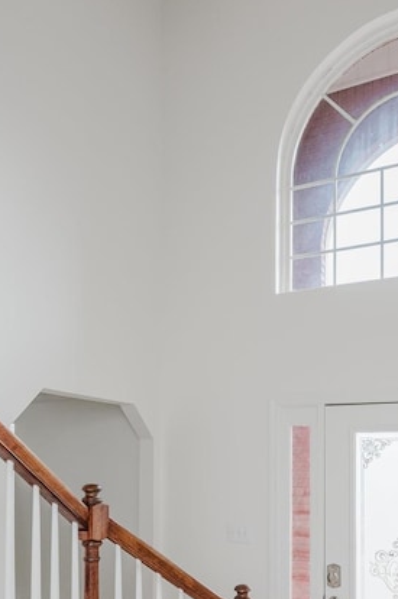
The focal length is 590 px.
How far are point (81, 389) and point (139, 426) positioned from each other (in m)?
0.63

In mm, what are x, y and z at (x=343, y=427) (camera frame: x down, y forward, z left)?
(725, 3225, -815)

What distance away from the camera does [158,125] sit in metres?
4.35

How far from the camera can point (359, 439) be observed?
3.18 meters

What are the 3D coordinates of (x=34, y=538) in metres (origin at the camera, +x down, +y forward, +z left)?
(0.64, 1.53, 0.44)

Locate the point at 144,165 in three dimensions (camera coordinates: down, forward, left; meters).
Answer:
(-0.78, 4.13, 0.33)

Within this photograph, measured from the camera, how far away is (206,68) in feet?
14.1

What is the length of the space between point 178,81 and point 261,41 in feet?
1.99

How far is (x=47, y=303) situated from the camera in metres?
3.18

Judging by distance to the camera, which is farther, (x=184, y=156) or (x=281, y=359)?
(x=184, y=156)

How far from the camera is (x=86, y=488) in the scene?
5.62ft

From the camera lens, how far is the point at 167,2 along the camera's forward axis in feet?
15.1

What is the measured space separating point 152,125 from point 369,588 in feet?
10.5

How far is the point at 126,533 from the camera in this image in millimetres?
1716

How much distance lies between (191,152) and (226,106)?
0.35 meters

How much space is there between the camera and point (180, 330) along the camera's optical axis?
156 inches

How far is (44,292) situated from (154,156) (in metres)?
1.46

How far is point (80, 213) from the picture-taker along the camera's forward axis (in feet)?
11.5

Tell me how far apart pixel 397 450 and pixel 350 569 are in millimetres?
709

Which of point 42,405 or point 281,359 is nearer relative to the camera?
point 281,359
